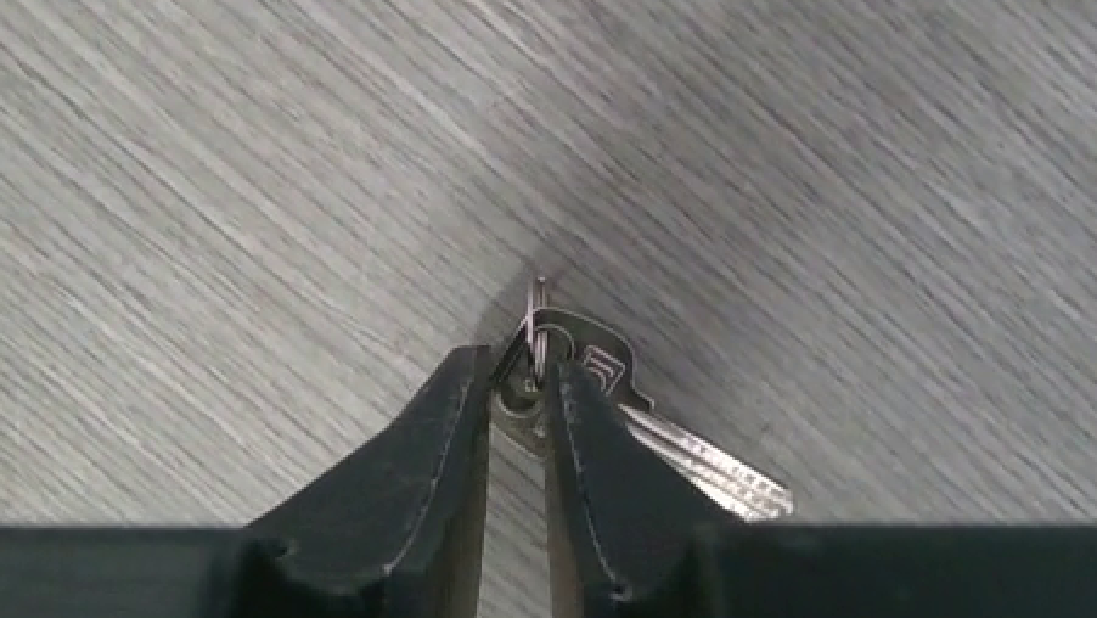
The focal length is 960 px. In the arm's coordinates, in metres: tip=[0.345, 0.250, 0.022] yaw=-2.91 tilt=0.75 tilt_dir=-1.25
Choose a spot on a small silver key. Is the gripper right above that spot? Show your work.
Small silver key: pixel (550, 336)
Going straight down, the gripper lands at: (514, 371)
Error right in the image ~ 0.005 m
Error up in the image ~ 0.006 m
Image right, in the arm's axes = (cos(yaw), sin(yaw)) = (cos(-2.91), sin(-2.91)) = (-0.973, -0.230)
Image up, in the arm's axes = (-sin(yaw), cos(yaw)) = (0.230, -0.973)
Move = error right * image right + error up * image up = 0.005 * (-0.973, -0.230) + 0.006 * (0.230, -0.973) = (-0.003, -0.007) m
New position = tip + move = (0.345, 0.250) + (-0.003, -0.007) = (0.342, 0.243) m
Length of the move = sqrt((-0.003)**2 + (-0.007)**2) = 0.008 m
Lined up (within 0.02 m)? 0.008 < 0.02, so yes
